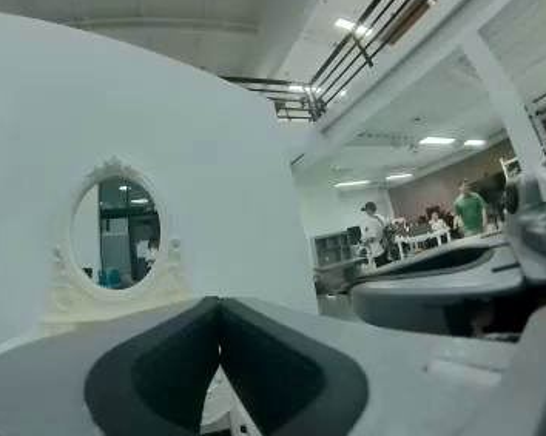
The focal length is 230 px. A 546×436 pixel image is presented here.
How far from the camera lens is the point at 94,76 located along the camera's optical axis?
3.343 feet

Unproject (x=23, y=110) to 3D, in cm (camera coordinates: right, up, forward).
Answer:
(-144.0, 61.2, 78.5)

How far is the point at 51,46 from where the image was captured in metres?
0.88

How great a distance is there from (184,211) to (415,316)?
3.875ft

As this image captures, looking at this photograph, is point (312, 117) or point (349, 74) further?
point (312, 117)

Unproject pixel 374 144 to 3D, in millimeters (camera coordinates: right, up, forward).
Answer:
(2090, 1443, 4566)

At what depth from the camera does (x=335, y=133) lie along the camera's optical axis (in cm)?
381.4

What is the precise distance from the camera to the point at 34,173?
81.0 cm

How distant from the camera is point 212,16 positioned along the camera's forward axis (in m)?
3.86

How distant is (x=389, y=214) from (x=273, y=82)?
5127mm

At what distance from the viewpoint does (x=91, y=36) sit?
1.03m

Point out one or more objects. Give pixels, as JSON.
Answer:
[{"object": "mirror", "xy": [114, 231]}]

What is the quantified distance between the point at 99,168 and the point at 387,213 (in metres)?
7.33

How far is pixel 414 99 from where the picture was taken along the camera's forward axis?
10.385 feet

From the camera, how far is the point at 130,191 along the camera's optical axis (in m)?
1.07

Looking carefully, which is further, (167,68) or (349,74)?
(349,74)

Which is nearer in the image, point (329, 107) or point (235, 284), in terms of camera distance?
point (235, 284)

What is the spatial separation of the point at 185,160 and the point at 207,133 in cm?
23.7
